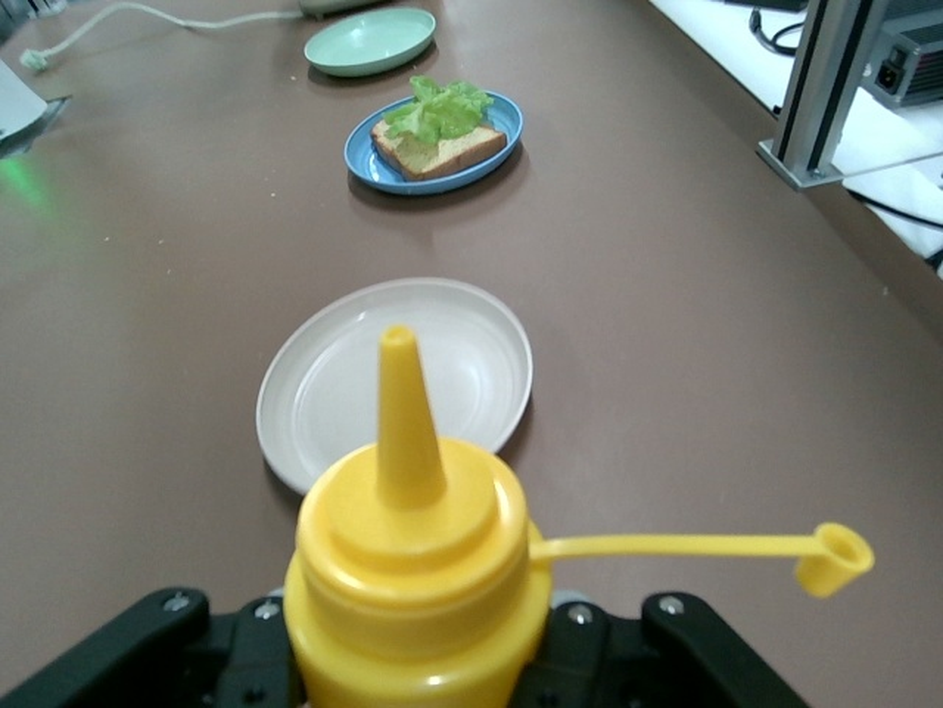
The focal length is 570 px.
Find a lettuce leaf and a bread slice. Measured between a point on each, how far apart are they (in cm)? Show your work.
Lettuce leaf: pixel (439, 111), depth ≈ 61.3 cm
Bread slice: pixel (417, 161), depth ≈ 59.2 cm
Offset across the image ≈ 6.5 cm
Depth offset = 61.3 − 59.2 = 2.1 cm
Straight-line distance = √(offset across the image² + depth offset²) = √(6.5² + 2.1²) = 6.8 cm
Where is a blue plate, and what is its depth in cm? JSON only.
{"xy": [503, 114], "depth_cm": 63.3}
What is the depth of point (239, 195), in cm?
64.8
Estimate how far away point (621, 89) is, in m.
0.674
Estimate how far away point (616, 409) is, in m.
0.387
